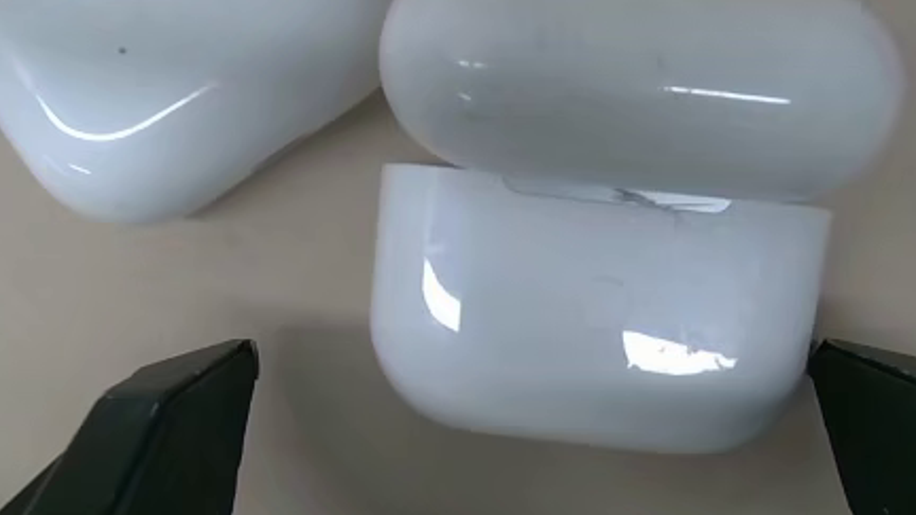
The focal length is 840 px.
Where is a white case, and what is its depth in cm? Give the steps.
Pixel: (603, 206)
Edge pixels: (384, 181), (827, 228)
Size in pixels = sqrt((827 - 384)**2 + (228 - 181)**2) = 445 px
Actual size ~ 4.7 cm
Depth = focal length * actual size / size in pixels = 840 * 4.7 / 445 = 8.9 cm
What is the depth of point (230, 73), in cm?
8.6
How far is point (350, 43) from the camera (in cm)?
8.7
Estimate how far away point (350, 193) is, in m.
0.102
